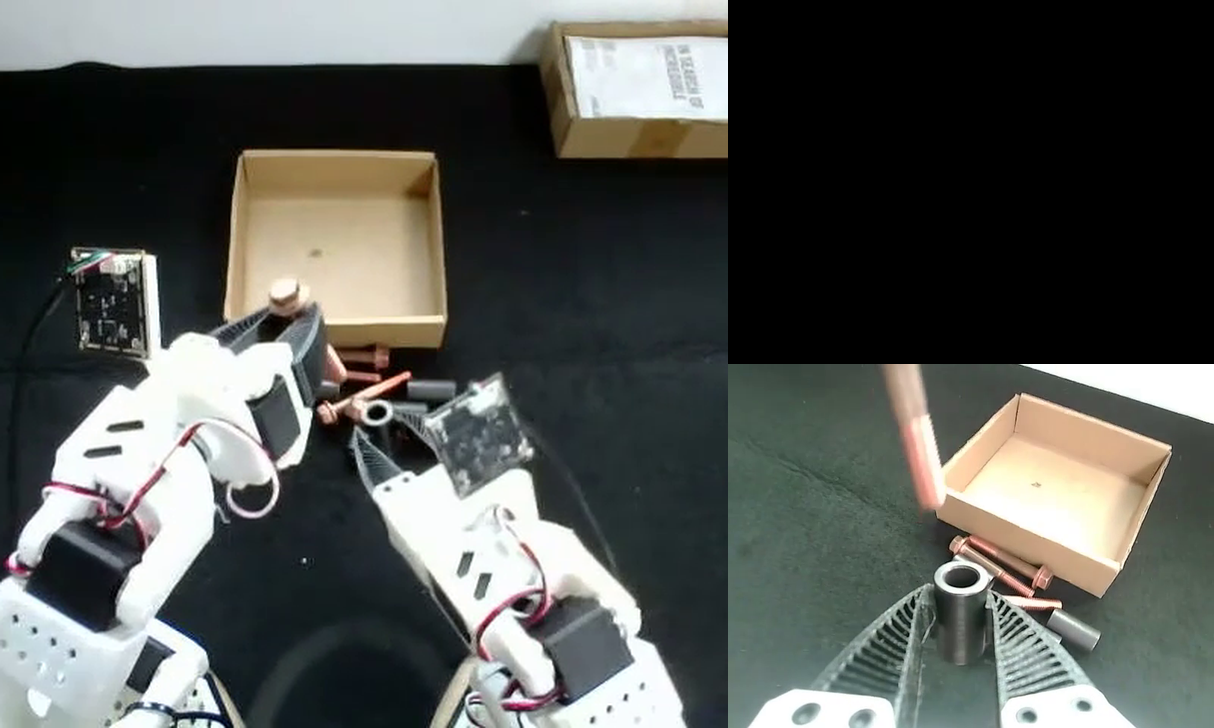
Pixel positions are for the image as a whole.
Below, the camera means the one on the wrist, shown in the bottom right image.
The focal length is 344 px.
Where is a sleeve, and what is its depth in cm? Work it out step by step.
Pixel: (1073, 629)
Opposite edges: (1067, 641), (1079, 619)
Size in the image = √((1079 − 1067)² + (641 − 619)²) = 25 px
Physical size ≈ 1.6 cm
Distance from the camera = focal length × physical size ÷ size in the image = 344 × 1.6 ÷ 25 = 22.0 cm
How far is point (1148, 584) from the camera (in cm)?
26.8
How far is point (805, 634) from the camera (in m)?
0.242
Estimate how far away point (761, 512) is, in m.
0.310
